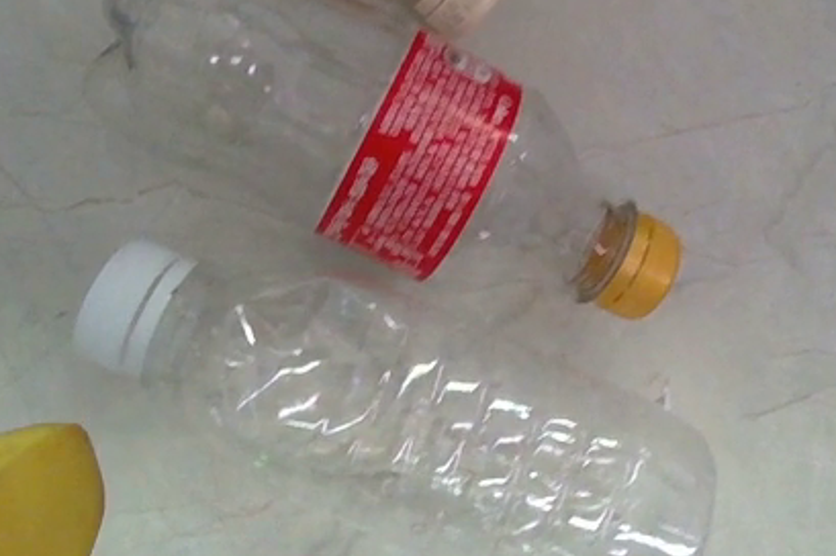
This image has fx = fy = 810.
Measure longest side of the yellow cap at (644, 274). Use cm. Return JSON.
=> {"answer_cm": 2.8}
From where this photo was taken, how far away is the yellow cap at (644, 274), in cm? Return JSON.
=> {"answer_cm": 21.8}
